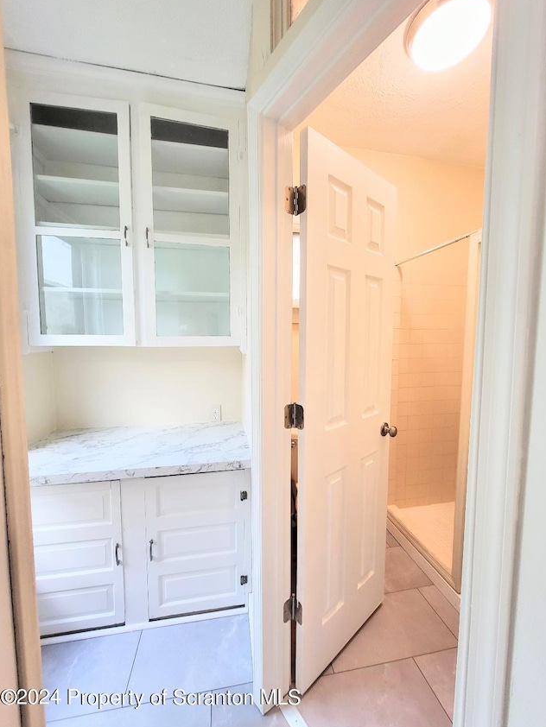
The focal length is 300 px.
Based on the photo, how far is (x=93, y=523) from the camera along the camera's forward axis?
1317mm

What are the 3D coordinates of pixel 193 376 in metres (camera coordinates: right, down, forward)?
(-0.51, 0.09, 1.90)

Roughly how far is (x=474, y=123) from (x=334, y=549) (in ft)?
7.59

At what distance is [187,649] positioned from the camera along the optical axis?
1284mm

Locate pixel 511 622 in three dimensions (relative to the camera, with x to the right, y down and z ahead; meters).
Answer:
(0.30, 0.33, 0.37)

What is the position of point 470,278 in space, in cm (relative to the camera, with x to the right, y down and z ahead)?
(110, -47, 163)

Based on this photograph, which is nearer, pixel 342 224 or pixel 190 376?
pixel 342 224

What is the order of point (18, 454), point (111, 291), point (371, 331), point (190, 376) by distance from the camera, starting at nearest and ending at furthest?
1. point (18, 454)
2. point (371, 331)
3. point (111, 291)
4. point (190, 376)

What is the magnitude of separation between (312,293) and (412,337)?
58.1 inches

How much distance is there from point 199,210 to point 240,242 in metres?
0.30

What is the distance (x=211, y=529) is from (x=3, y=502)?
1.16 metres

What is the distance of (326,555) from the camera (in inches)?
44.3

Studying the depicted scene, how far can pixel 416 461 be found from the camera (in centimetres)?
223

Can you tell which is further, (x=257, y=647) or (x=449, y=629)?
(x=449, y=629)

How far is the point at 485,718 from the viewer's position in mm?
404

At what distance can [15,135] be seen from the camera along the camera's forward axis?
1.27 meters

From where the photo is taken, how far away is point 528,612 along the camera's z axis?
0.35 meters

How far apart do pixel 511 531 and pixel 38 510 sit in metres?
1.62

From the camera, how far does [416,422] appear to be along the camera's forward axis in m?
2.20

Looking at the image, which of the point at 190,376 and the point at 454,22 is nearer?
the point at 454,22

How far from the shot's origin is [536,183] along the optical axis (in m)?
0.33

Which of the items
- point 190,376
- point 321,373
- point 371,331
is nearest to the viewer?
point 321,373

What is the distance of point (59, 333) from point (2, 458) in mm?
1224
